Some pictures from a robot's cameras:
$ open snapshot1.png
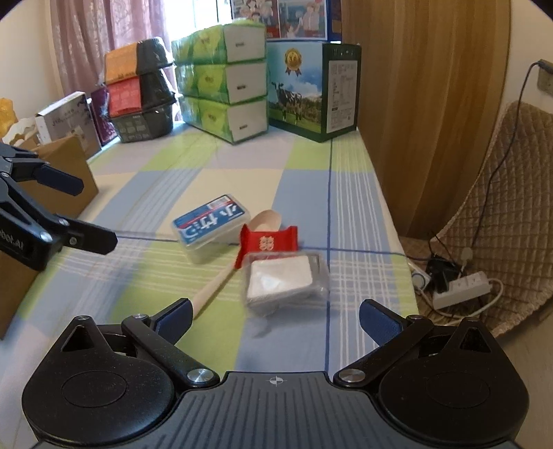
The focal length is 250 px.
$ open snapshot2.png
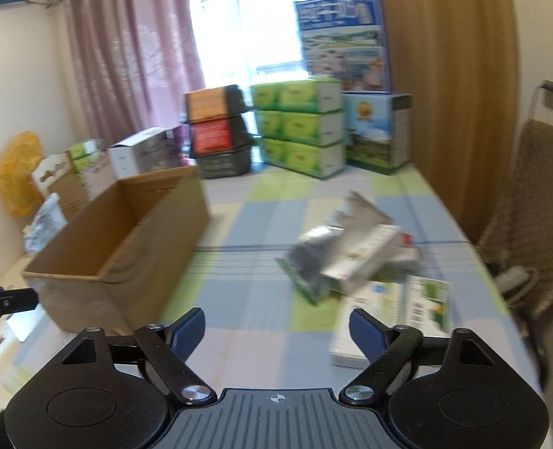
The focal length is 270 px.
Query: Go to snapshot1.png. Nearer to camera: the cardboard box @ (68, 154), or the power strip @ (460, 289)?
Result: the cardboard box
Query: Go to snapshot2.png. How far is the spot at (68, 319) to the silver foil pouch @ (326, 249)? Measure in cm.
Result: 40.1 cm
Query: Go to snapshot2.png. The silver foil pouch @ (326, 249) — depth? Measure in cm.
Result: 36.5 cm
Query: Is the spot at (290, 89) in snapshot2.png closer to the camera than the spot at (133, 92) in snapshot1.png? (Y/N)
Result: N
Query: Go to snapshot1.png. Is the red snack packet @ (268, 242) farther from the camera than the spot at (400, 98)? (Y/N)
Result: N
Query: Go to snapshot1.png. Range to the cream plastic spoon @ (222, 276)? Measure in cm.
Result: 26.3 cm
